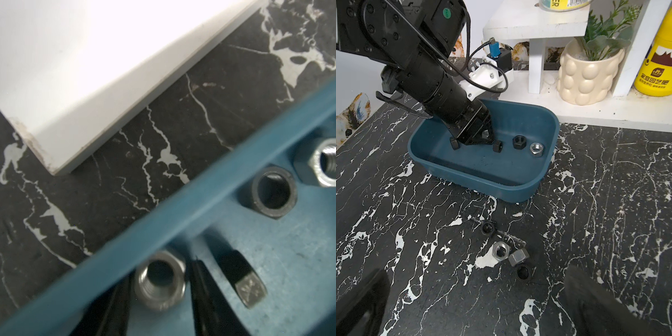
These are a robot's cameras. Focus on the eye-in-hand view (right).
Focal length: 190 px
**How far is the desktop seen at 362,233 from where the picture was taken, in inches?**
11.8 in

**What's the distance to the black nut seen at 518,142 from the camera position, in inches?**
14.9 in

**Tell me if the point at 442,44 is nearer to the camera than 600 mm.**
yes

